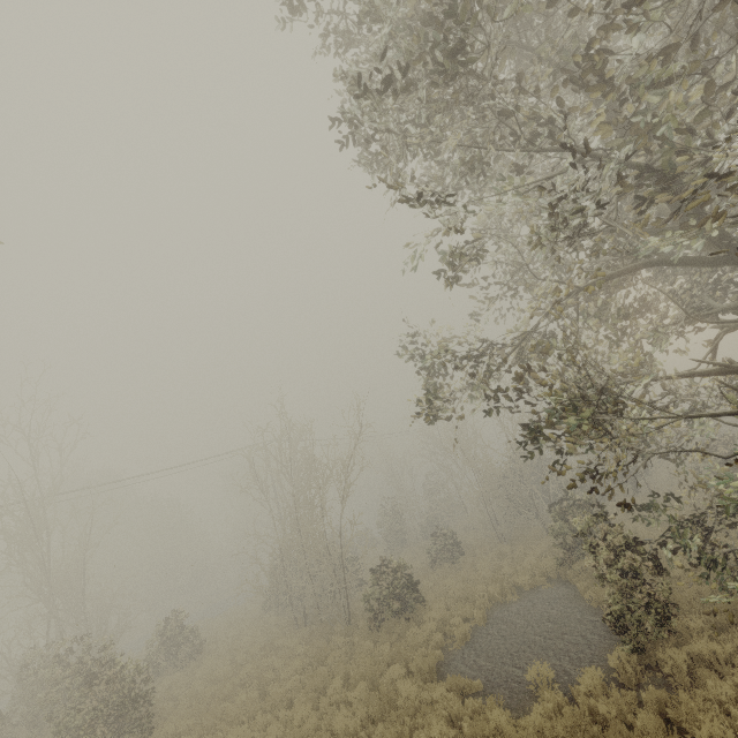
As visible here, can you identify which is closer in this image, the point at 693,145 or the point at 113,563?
the point at 693,145

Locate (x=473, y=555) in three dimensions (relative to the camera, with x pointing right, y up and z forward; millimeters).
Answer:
(5904, -10535, 20875)

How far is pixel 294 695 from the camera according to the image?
1204cm

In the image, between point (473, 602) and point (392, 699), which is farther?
point (473, 602)

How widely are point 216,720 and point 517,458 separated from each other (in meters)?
17.2

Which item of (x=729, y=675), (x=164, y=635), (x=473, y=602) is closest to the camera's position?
(x=729, y=675)

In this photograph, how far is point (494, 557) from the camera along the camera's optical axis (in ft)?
64.3

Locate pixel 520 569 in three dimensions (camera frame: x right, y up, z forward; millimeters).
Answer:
(6350, -8378, 15453)

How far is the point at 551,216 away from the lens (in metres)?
4.36

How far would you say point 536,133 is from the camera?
6.00 meters

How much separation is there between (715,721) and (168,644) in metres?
22.2

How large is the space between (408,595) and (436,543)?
6506 mm

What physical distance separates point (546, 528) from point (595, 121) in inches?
803

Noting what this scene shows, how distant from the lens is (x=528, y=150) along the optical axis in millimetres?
5371

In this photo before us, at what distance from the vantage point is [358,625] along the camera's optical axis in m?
16.9

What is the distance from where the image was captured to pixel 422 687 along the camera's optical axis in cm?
1009

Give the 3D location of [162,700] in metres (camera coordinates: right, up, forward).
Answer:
(-8.32, -13.33, 14.84)

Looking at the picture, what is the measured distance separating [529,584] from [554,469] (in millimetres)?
12030

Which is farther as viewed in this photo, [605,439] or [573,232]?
[605,439]

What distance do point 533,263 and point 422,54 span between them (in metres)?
7.78

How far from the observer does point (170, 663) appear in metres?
20.3

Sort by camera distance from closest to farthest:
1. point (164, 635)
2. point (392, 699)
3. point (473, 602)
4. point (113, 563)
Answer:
1. point (392, 699)
2. point (473, 602)
3. point (164, 635)
4. point (113, 563)

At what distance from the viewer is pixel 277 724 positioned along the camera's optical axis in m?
10.2
